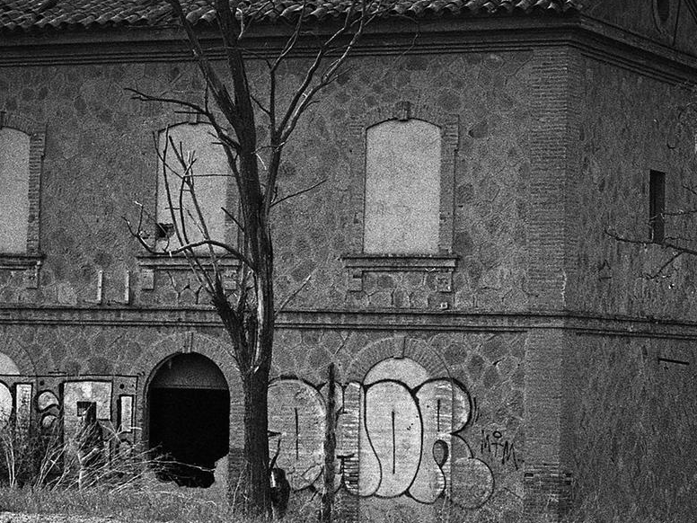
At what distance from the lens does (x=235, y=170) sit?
2327cm

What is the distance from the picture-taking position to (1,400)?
82.0ft

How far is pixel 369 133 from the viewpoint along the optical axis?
75.7ft

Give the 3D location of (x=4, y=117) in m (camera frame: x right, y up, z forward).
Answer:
(-4.72, 1.98, 25.39)

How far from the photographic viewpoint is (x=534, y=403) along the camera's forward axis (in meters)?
21.7

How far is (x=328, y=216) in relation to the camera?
23262 mm

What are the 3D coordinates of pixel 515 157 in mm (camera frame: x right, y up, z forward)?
(2028, 1263, 22103)

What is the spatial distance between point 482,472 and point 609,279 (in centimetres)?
307

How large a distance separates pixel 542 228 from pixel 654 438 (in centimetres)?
386

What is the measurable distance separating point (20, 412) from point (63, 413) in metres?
0.71

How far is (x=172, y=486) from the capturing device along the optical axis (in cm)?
2259

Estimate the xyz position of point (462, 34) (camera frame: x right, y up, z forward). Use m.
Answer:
(1.40, 2.80, 22.45)

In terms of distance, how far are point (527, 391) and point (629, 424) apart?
7.41ft

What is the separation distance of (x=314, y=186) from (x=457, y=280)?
2343 millimetres

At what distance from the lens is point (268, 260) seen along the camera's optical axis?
20336 millimetres

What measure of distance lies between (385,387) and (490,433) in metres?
1.51

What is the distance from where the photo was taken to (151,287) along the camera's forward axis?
24272mm

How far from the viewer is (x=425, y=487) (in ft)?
72.8
